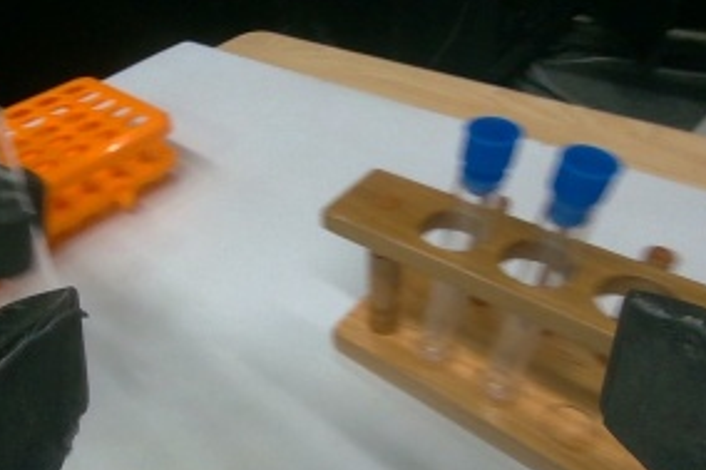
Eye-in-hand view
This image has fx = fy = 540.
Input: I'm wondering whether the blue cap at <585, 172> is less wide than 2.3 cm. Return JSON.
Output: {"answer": true}
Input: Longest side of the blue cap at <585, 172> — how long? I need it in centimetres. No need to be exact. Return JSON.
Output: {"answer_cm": 2}
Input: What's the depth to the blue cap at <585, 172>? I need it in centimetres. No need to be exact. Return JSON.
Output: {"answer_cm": 14}
